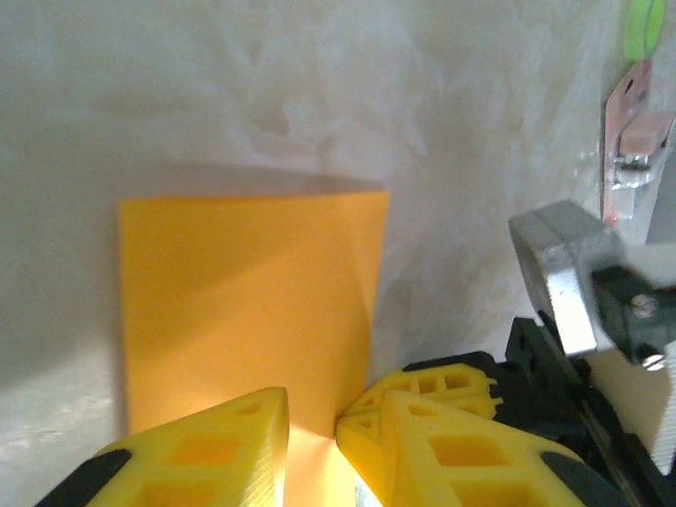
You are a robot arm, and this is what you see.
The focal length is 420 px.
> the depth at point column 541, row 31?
roughly 8.2 inches
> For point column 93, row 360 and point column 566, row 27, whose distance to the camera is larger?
point column 566, row 27
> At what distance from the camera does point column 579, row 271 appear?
roughly 4.8 inches
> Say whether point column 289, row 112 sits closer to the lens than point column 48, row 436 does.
no
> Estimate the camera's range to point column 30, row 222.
roughly 3.4 inches
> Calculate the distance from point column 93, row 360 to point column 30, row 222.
roughly 1.4 inches
